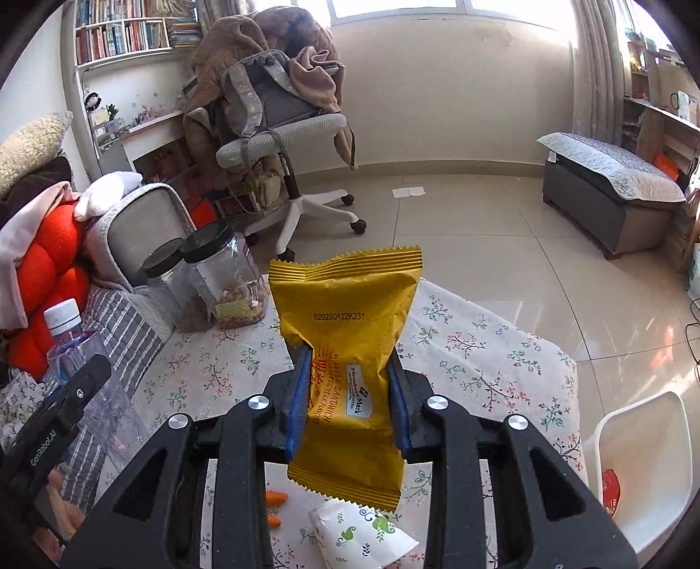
For the spot at <373, 469> and the spot at <563, 199>, whose distance to the camera is larger? Use a full sentence.
Answer:
Looking at the spot at <373, 469> and the spot at <563, 199>, the one further back is the spot at <563, 199>.
Can you see whether the spot at <543, 199> or the spot at <228, 133> is farther from the camera? Use a full sentence.
Answer:
Of the pair the spot at <543, 199> and the spot at <228, 133>, the one farther out is the spot at <543, 199>.
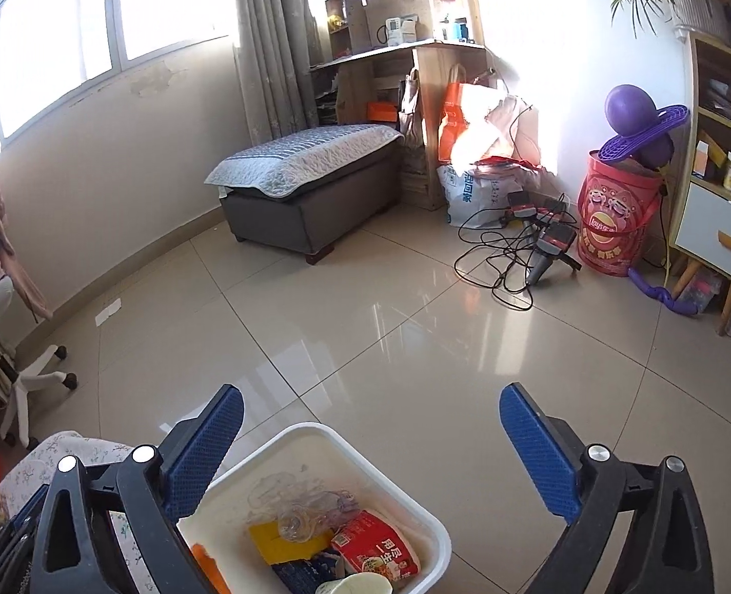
For the spot at <213, 183> and the spot at <250, 379>, whose distance to the camera is larger? Use a full sentence.
Answer:
Looking at the spot at <213, 183> and the spot at <250, 379>, the one further back is the spot at <213, 183>.
Can you see whether the spot at <505, 361> or the spot at <278, 458> is farther from the camera? Use a full sentence.
Answer:
Of the pair the spot at <505, 361> and the spot at <278, 458>, the one farther out is the spot at <505, 361>.
